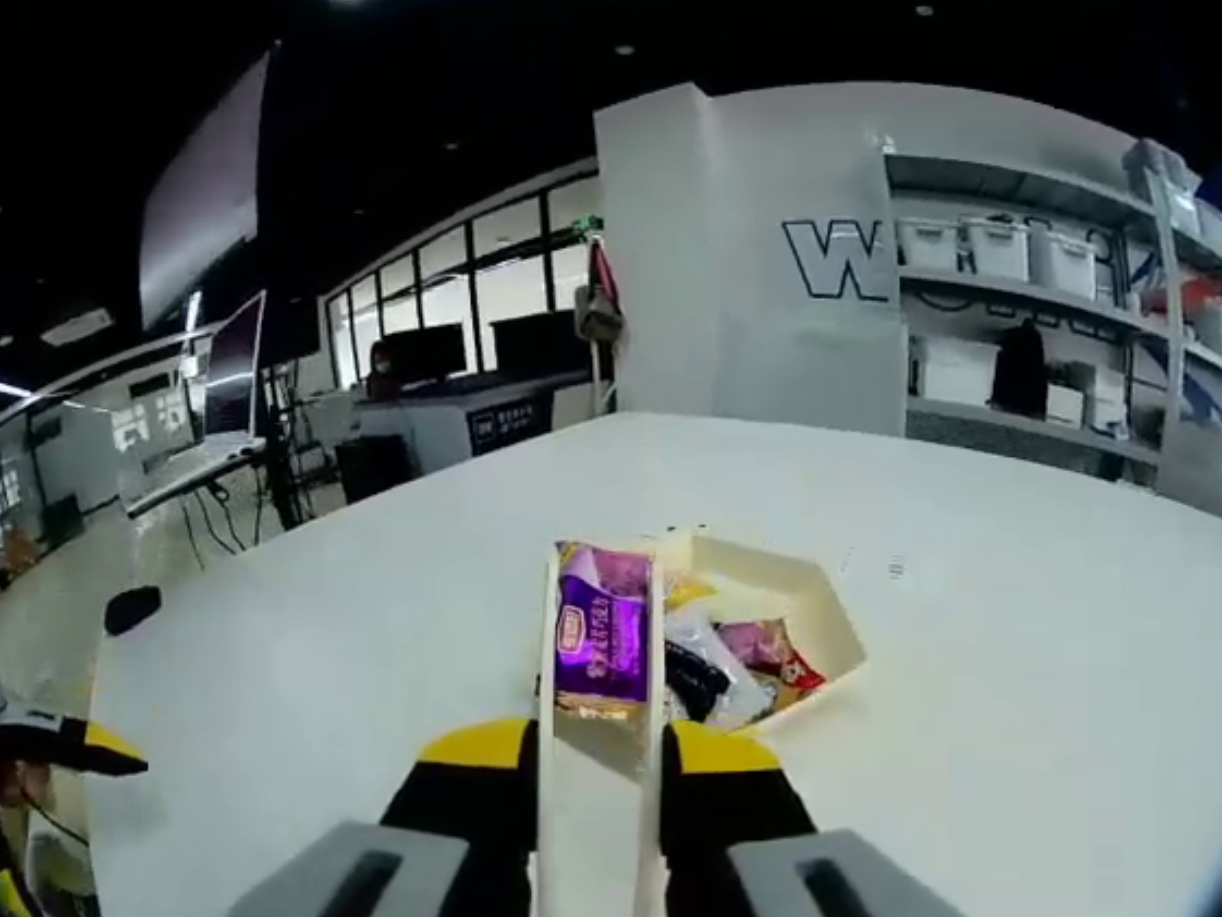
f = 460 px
Range to the purple snack packet?
Options: 15.0 cm | 7.2 cm
15.0 cm
Any idea how wide the purple snack packet is?
Options: 2.8 cm | 1.5 cm
2.8 cm
